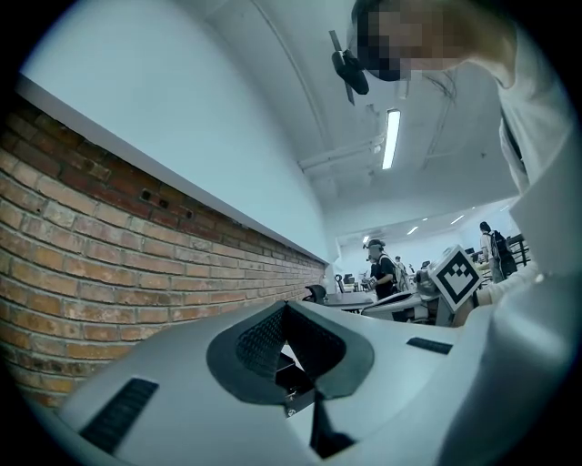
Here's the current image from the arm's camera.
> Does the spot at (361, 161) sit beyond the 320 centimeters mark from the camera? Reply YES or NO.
NO
